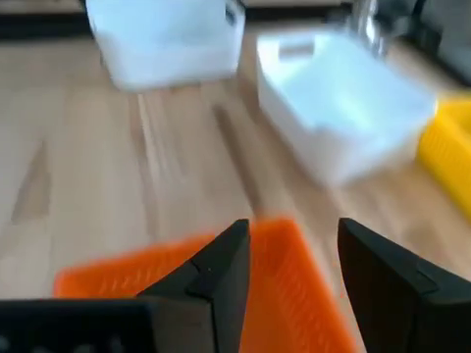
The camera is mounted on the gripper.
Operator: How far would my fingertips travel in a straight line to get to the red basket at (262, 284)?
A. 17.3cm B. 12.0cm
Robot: A
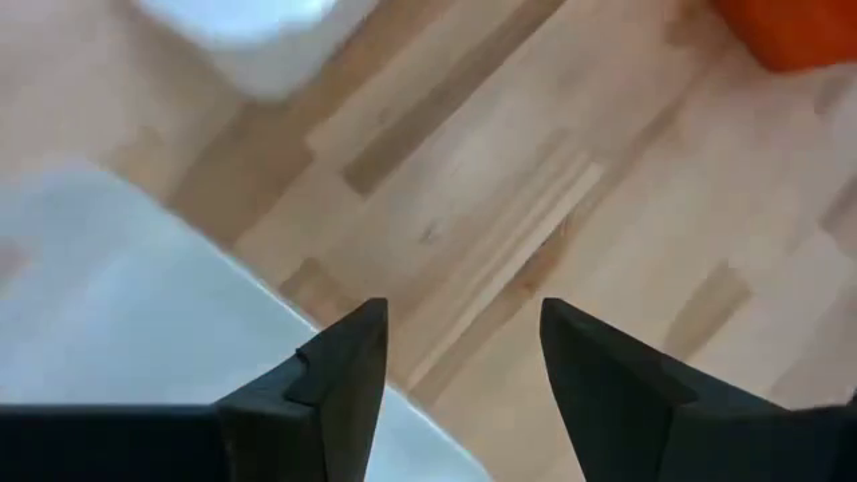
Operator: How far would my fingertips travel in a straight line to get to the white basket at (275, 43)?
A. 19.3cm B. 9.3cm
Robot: A
